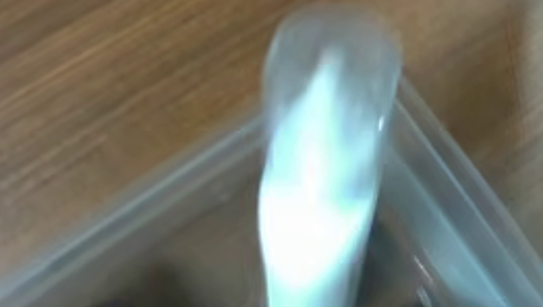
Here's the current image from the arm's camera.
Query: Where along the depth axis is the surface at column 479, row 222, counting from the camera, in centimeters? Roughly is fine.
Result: 30 centimeters
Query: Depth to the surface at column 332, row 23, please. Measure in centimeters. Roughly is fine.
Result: 30 centimeters
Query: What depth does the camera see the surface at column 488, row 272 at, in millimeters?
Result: 293 millimeters
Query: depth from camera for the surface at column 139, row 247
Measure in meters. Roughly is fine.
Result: 0.29 meters
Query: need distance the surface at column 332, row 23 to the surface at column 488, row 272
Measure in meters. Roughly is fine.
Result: 0.13 meters
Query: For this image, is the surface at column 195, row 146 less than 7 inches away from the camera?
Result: no
